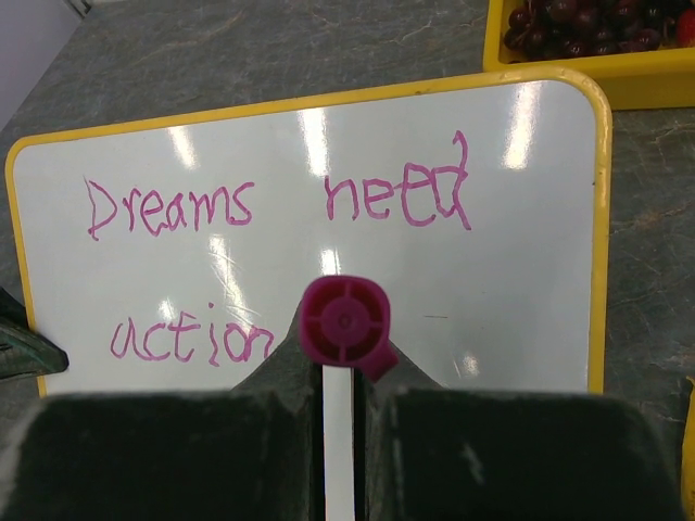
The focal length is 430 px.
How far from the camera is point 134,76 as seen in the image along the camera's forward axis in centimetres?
59.5

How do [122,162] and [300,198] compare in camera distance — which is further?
[122,162]

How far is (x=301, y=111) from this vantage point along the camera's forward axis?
20.7 centimetres

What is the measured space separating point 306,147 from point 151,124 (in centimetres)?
9.6

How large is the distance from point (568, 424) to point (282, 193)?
0.634ft

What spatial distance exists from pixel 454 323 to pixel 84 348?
24.0cm

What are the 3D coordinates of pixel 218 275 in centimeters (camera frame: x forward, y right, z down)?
(23.6, -7.0, 0.8)

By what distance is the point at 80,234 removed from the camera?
265 millimetres

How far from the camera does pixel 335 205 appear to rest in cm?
20.8

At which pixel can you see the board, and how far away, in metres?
(521,294), 0.186 metres

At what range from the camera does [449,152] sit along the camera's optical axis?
18.7 cm

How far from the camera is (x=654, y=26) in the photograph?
0.348 m

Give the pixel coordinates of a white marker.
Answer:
(339, 435)

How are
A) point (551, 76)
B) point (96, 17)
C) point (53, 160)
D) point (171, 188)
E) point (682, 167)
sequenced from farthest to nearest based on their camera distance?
point (96, 17) → point (682, 167) → point (53, 160) → point (171, 188) → point (551, 76)

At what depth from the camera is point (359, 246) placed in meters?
0.207

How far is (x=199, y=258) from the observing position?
239 millimetres

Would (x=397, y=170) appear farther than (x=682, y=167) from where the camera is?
No

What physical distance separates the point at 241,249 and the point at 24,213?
0.166 metres

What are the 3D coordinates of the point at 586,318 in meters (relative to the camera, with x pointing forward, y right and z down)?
(0.178, 0.102, 0.024)
